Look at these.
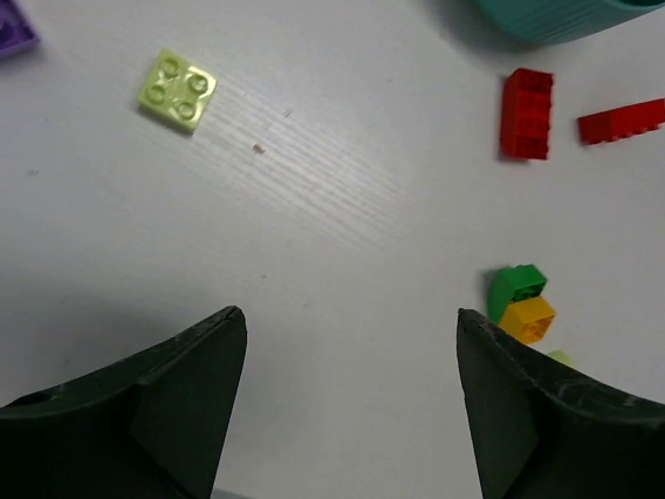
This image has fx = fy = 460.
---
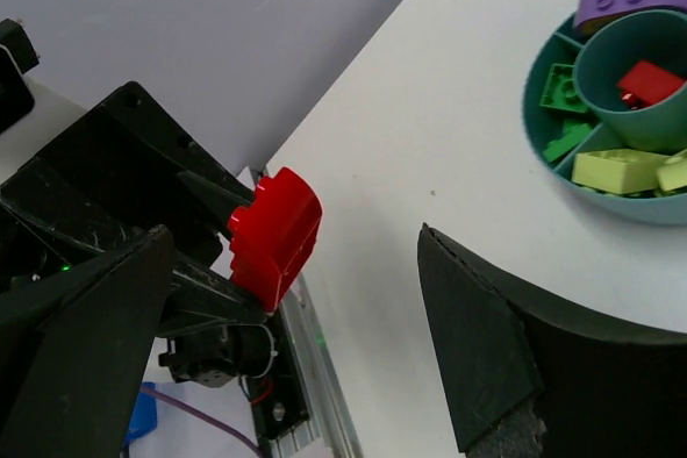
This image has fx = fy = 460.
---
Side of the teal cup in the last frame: right.
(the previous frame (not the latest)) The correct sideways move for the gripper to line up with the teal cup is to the right.
